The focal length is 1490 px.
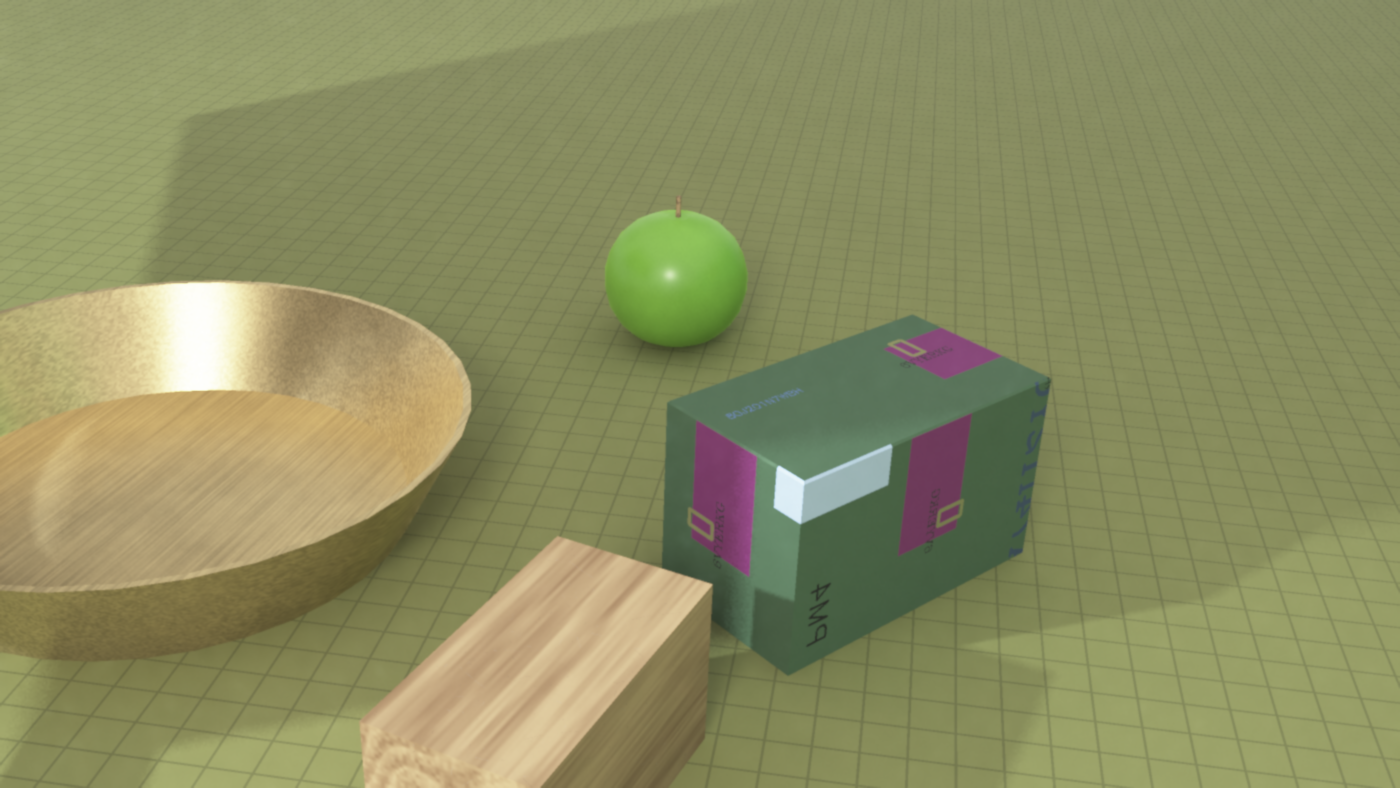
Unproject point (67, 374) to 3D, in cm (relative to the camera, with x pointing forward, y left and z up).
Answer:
(64.3, 27.2, 0.8)

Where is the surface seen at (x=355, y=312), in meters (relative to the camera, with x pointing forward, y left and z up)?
(0.654, 0.151, 0.036)

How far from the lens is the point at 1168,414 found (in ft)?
2.252

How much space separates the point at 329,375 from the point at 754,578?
9.70 inches

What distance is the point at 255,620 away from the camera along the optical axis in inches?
19.98

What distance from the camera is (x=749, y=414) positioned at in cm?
50.9

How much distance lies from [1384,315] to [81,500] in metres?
0.648

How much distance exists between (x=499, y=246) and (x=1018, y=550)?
378mm

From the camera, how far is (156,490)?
0.588 m

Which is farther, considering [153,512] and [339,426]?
[339,426]

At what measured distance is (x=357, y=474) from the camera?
0.604 meters

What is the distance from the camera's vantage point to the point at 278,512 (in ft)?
1.893

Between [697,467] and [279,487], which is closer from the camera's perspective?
[697,467]

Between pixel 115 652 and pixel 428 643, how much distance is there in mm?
102

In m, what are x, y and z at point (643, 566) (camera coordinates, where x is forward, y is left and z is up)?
(0.456, 0.017, -0.053)

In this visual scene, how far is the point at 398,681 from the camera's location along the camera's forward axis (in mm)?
496

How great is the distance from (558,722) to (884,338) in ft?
0.760

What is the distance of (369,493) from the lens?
59.2cm

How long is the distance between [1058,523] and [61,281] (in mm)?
515

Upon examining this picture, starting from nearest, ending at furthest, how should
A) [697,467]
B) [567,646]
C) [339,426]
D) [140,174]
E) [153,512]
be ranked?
[567,646]
[697,467]
[153,512]
[339,426]
[140,174]

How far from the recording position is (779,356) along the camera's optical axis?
725 millimetres

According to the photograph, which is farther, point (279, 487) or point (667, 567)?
point (279, 487)

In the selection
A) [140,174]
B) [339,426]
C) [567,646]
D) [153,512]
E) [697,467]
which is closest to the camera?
[567,646]
